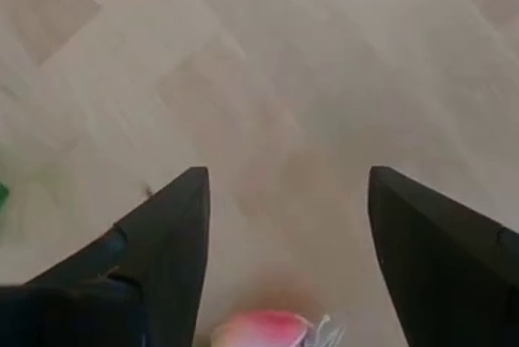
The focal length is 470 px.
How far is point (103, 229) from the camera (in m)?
0.247
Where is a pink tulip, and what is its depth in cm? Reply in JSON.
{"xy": [265, 337], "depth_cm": 19.8}
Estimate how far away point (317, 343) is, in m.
0.223
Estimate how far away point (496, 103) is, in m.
0.209
